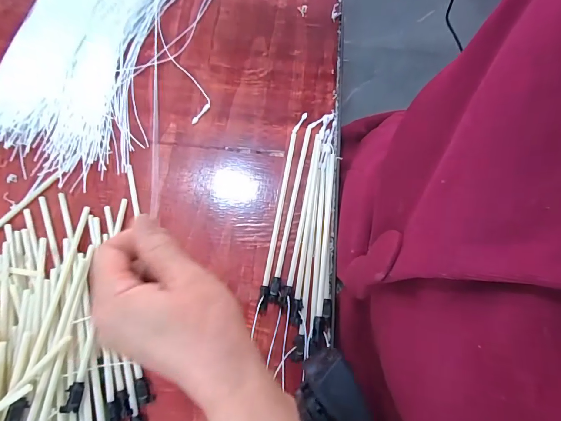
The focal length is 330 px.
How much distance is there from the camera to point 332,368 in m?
0.207

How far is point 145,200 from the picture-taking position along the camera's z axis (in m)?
0.358

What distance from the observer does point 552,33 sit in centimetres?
14.1

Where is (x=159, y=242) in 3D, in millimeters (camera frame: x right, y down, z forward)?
(-77, 20, 208)

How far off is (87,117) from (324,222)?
0.979ft

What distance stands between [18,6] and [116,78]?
7.36 inches

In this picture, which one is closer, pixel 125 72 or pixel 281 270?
pixel 281 270

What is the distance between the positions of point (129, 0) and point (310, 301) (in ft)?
1.445

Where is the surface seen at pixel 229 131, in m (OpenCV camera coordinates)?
(-0.060, -0.093, 0.387)

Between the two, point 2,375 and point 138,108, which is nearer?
point 2,375

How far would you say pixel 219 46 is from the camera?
16.68 inches

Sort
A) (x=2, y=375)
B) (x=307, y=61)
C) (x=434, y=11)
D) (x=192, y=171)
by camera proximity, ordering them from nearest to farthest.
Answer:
1. (x=2, y=375)
2. (x=192, y=171)
3. (x=307, y=61)
4. (x=434, y=11)

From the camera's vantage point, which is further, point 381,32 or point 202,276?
point 381,32

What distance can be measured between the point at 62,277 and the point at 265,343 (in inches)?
8.22

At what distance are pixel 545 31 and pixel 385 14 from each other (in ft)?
4.136

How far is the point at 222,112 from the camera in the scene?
39.3 cm

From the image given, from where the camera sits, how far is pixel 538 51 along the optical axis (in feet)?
0.473

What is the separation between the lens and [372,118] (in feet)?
1.492

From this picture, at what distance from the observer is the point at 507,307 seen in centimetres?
13.6

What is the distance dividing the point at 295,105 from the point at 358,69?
3.044 feet

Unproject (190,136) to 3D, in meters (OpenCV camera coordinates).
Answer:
(-0.106, -0.087, 0.386)

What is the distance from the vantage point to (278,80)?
40.9 cm

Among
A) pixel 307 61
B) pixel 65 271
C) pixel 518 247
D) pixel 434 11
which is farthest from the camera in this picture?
pixel 434 11
